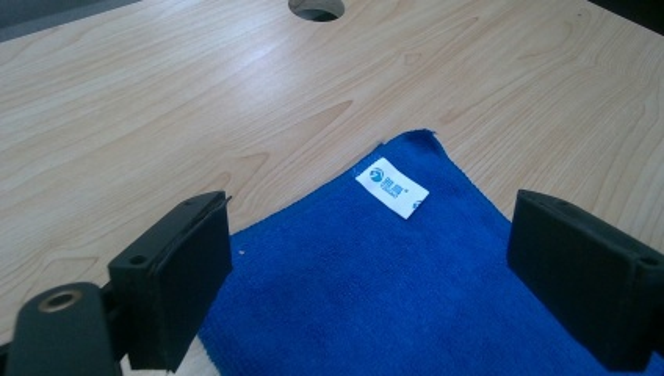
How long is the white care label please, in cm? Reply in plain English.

Estimated 3.3 cm.

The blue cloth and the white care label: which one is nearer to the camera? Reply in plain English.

The blue cloth is in front.

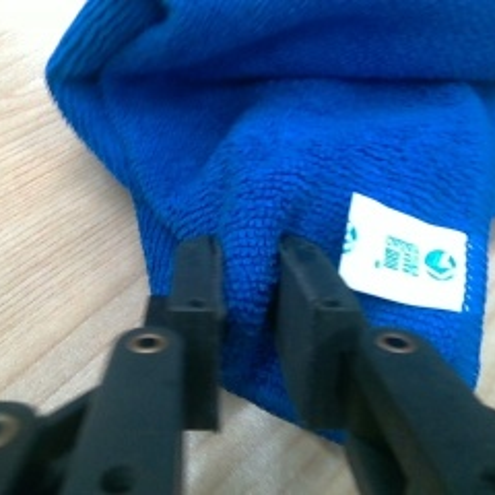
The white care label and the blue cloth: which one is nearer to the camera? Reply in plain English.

The white care label is in front.

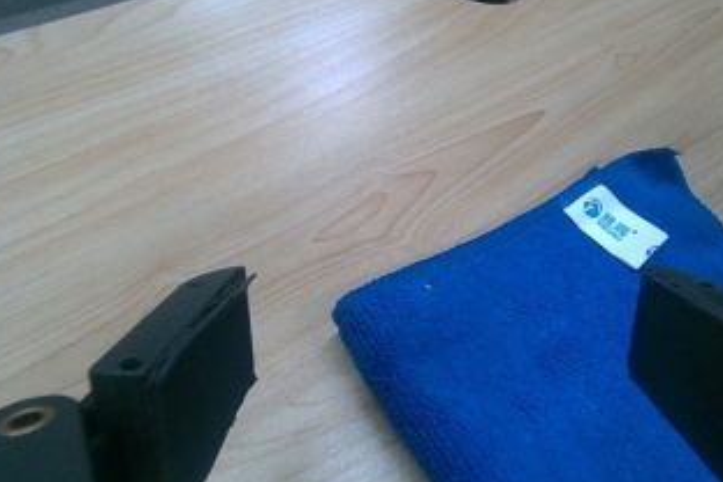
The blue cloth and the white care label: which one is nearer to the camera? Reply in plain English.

The blue cloth is in front.

